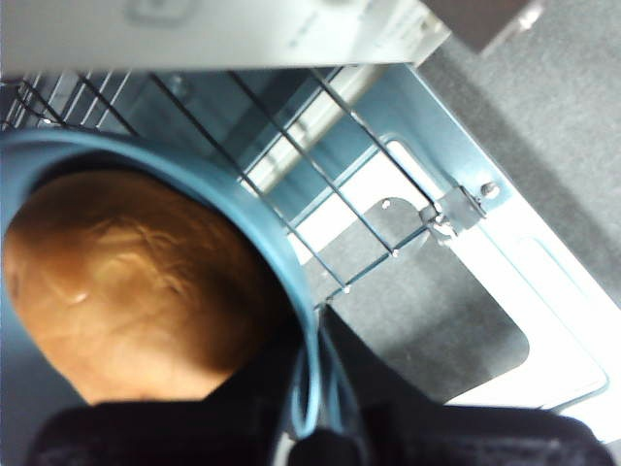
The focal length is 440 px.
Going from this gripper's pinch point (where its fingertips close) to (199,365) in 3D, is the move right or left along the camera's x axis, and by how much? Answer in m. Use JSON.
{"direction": "left", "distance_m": 0.027}

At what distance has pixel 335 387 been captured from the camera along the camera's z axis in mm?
96

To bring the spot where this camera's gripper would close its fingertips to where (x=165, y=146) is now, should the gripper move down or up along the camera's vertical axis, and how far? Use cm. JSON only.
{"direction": "up", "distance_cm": 4.7}

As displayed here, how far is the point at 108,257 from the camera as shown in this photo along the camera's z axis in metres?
0.100

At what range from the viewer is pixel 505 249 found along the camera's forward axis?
0.532 ft

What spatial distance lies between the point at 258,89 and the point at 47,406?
0.457 feet

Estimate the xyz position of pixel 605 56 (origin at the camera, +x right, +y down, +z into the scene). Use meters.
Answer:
(0.111, -0.068, 0.169)

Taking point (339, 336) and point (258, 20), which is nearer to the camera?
point (258, 20)

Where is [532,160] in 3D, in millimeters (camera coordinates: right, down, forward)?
(93, -31, 191)

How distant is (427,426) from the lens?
2.17 inches

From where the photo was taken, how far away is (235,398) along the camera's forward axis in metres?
0.081

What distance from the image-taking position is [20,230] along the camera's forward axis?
103mm

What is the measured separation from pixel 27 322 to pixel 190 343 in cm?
3.9

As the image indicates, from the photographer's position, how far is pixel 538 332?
16.6cm

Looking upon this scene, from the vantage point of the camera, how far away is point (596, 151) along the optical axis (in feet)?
0.594

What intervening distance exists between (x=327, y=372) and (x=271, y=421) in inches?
1.43

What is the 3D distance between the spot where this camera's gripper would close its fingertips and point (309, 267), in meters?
0.120

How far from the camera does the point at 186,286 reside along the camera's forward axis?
0.334 feet

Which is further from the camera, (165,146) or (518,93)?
(518,93)

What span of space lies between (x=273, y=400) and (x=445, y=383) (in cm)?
19.0

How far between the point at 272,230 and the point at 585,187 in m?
0.147

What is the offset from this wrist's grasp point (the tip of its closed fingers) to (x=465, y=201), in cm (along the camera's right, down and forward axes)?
(5.4, -3.7, 2.7)

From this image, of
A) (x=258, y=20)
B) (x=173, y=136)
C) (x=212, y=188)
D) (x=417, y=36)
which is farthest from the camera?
(x=173, y=136)

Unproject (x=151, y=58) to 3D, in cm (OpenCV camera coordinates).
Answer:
(-2.6, -2.7, 6.8)

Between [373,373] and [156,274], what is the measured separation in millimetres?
53

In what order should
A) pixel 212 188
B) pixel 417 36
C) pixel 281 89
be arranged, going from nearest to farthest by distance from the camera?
1. pixel 212 188
2. pixel 417 36
3. pixel 281 89
